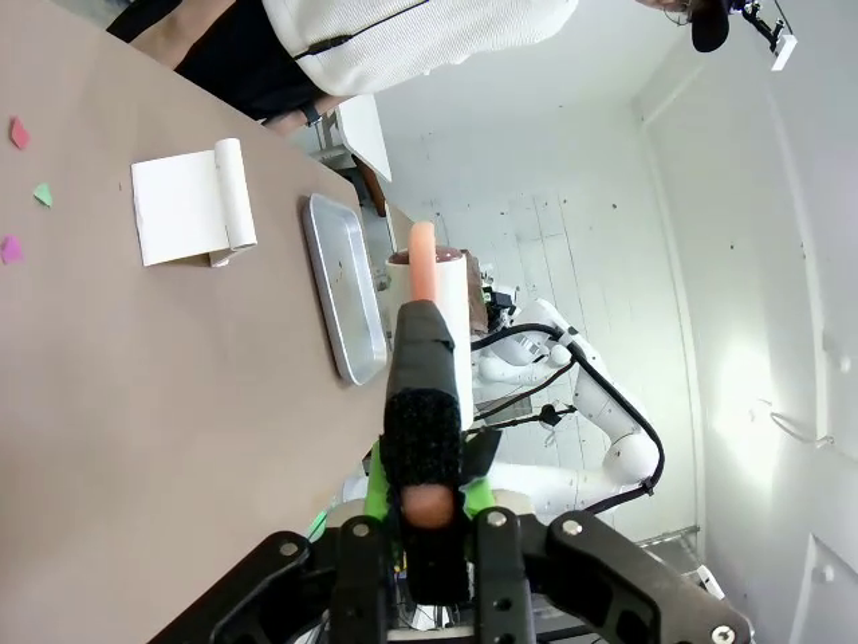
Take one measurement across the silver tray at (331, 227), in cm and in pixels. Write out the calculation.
Physical span: about 37.7 cm
Edge pixels: (325, 197), (367, 380)
Apparent span = sqrt((367 - 325)^2 + (380 - 197)^2) = 188 px
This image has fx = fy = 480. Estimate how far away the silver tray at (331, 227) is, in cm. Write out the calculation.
Distance = focal length * physical span / apparent span = 480 * 37.7 / 188 = 96.3 cm
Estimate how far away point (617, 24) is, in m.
2.785
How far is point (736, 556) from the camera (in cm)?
322.5
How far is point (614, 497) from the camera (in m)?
1.023
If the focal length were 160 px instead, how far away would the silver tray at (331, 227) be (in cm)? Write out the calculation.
Distance = focal length * physical span / apparent span = 160 * 37.7 / 188 = 32.1 cm
